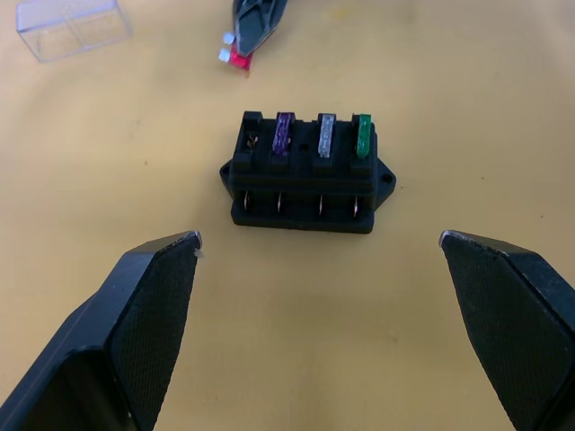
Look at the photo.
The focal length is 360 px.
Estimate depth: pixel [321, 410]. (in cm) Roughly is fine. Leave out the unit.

12

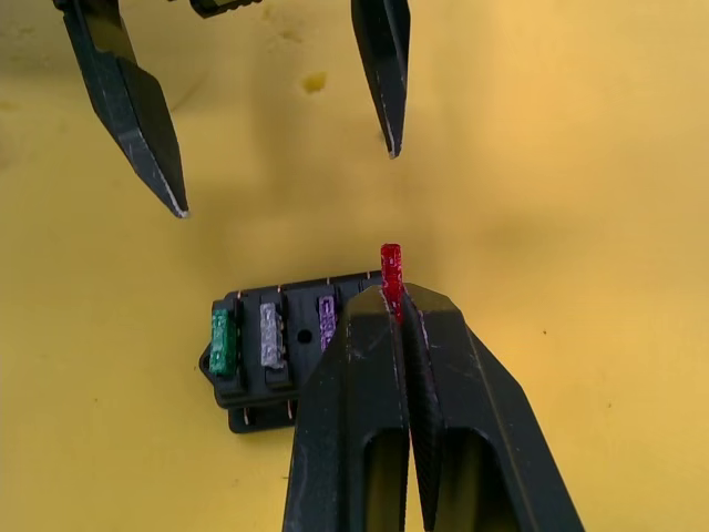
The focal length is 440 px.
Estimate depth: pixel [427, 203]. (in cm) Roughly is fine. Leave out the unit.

18

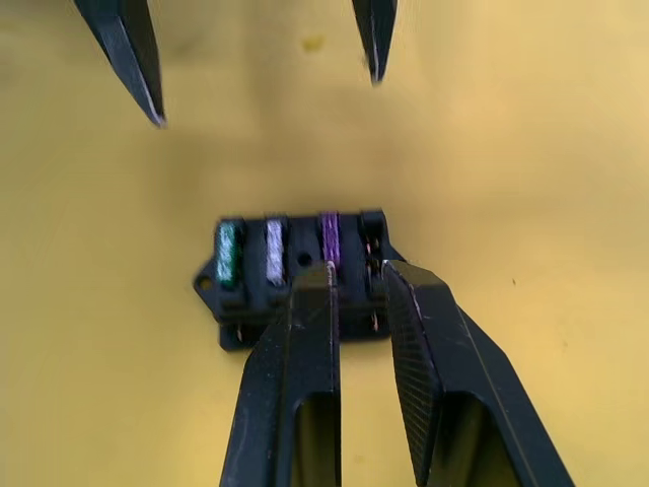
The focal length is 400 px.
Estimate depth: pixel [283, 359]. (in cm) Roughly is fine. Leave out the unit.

6

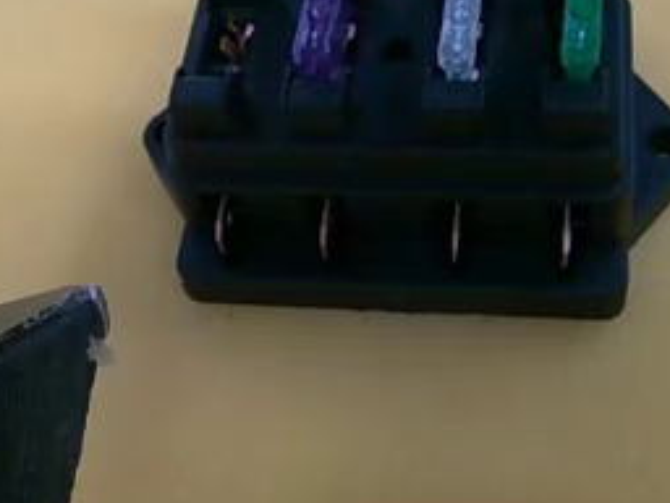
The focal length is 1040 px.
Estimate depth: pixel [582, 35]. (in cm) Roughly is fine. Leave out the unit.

12

